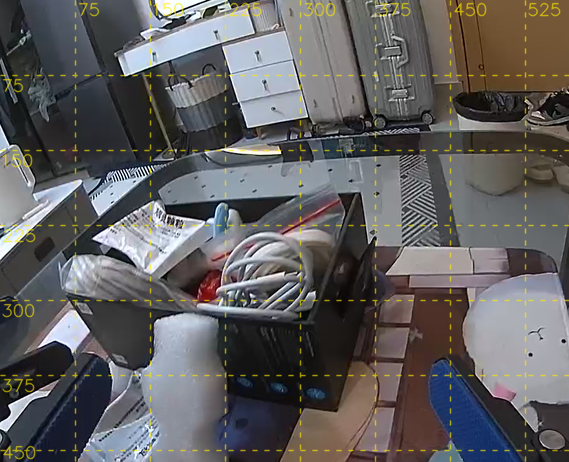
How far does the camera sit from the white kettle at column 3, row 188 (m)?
0.96 meters
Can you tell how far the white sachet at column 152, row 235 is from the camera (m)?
0.28 meters
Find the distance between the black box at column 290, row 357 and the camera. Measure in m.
0.18 meters
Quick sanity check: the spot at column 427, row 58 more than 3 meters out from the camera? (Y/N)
N
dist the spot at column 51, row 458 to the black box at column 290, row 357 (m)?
0.13 meters
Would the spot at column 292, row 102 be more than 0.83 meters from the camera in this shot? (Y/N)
Y
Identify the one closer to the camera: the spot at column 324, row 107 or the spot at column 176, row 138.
the spot at column 324, row 107
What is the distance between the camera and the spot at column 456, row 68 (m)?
2.04 meters
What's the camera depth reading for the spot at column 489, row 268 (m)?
0.27 meters
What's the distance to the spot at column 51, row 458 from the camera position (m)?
0.06 meters
